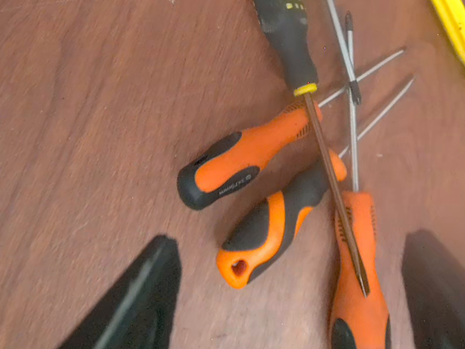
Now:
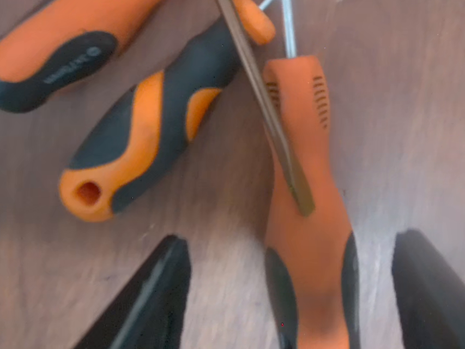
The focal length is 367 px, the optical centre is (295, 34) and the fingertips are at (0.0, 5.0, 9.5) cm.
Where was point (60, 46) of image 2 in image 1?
[235, 173]
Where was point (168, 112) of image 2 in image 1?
[288, 220]
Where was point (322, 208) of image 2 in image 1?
[374, 292]
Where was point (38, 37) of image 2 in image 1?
[225, 166]
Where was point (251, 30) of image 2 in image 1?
[335, 173]
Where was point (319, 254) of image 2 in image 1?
[372, 325]
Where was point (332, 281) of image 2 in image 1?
[379, 345]
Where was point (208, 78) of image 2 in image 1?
[309, 200]
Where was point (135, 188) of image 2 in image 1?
[263, 268]
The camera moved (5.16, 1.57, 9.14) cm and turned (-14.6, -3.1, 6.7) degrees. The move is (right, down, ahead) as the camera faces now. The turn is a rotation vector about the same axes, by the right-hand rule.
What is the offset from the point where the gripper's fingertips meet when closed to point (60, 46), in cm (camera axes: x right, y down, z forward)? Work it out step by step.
Match in image 1: (235, 173)
Lens distortion: small
With the camera's turn undone = (235, 173) rotated by (14.6, 3.1, -6.7) degrees = (269, 78)
Parallax in x = 269 - 60 = 209 px
Pixels from centre = 269 - 295 = -26 px
Depth = (focal length × move right - pixels from centre × move ahead) / parallax = (367 × 5.16 - (-26) × 9.14) / 209 = (1893.72 - (-237.64)) / 209 = 2131.36 / 209 = 10.2 cm
Right of the camera = (x - centre x) × depth / focal length = (60 - 295) × 10.2 / 367 = -6.5 cm
Down from the camera = (y - centre y) × depth / focal length = (46 - 34) × 10.2 / 367 = 0.3 cm
From the fingertips = (right, down, depth) - fingertips = (-6.5, 0.3, 10.2) - (0.0, 5.0, 9.5) = (-6.5, -4.7, 0.7) cm
Between the fingers? no
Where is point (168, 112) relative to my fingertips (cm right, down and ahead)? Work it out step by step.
Match in image 1: (288, 220)
Lens distortion: small
With the camera's turn undone = (288, 220) rotated by (14.6, 3.1, -6.7) degrees = (322, 113)
Parallax in x = 322 - 168 = 154 px
Pixels from centre = 322 - 295 = 27 px
Depth = (focal length × move right - pixels from centre × move ahead) / parallax = (367 × 5.16 - 27 × 9.14) / 154 = (1893.72 - 246.78) / 154 = 1646.94 / 154 = 10.7 cm
Right of the camera ≈ -3.7 cm
Down from the camera ≈ 2.1 cm
From the fingertips = (right, down, depth) - fingertips = (-3.7, 2.1, 10.7) - (0.0, 5.0, 9.5) = (-3.7, -2.9, 1.2) cm
Between the fingers? no
